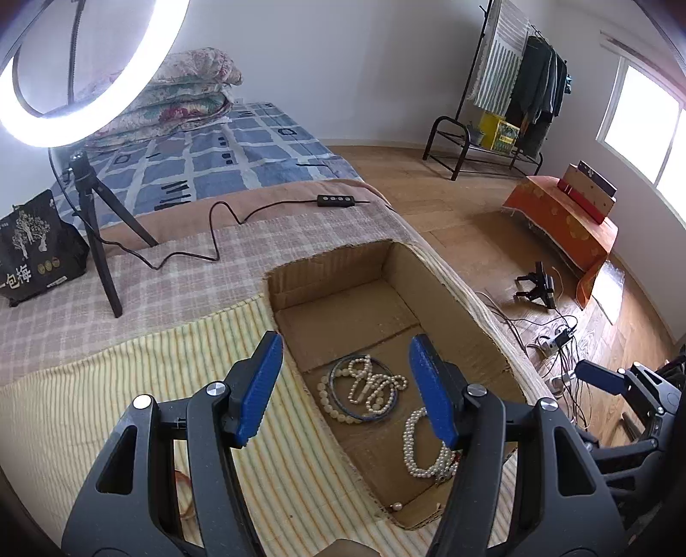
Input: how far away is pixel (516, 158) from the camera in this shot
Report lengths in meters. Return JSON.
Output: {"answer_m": 1.84}
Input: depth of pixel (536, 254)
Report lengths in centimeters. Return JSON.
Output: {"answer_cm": 114}
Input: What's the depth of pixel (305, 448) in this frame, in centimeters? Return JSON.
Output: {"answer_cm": 19}
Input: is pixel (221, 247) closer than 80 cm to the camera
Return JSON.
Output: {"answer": true}
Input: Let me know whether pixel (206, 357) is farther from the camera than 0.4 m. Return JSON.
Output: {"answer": false}
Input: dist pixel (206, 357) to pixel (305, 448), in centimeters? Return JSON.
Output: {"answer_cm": 13}
